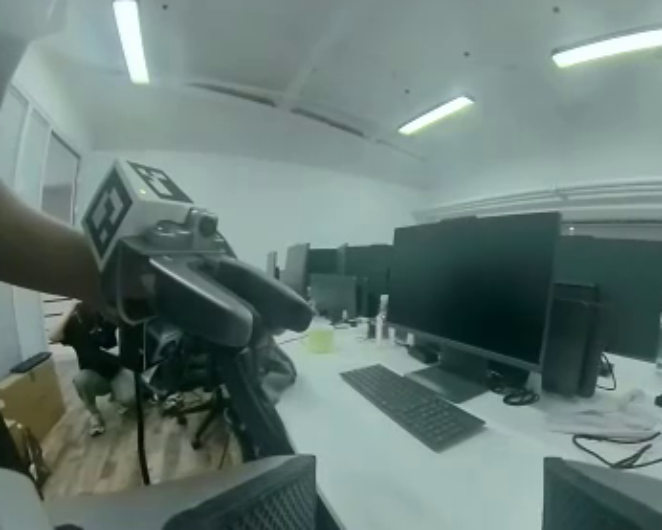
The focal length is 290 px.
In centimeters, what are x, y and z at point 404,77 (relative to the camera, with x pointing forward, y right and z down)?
(341.0, 79.0, -242.8)

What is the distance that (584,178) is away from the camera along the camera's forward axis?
8.107 ft

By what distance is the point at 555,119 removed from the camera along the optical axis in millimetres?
2767

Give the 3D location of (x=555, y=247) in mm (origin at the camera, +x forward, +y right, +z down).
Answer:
(440, 415, -49)

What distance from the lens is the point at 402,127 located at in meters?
3.608

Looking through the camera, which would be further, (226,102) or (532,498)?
(226,102)

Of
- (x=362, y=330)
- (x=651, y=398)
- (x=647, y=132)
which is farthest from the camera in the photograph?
(x=647, y=132)

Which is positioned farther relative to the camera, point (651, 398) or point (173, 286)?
point (651, 398)

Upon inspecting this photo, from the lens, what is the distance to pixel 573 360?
47.7 cm

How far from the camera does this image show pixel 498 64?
8.735 feet

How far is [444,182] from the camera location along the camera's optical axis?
464.9cm

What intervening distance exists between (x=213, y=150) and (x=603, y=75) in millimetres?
4690

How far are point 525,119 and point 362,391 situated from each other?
420.9 centimetres

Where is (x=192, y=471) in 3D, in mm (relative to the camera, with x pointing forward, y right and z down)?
(1352, -831, 1058)

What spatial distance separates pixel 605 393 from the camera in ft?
1.567

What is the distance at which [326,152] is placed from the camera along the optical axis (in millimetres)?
4409

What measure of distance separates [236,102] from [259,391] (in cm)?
435.8

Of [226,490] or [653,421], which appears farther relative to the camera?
[653,421]

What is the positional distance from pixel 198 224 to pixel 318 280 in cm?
179.7

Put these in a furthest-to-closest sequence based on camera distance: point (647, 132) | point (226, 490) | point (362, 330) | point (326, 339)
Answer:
point (647, 132)
point (362, 330)
point (326, 339)
point (226, 490)

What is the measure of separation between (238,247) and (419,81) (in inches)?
121.14

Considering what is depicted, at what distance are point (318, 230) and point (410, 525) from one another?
400.2 cm

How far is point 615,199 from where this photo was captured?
2.208 meters
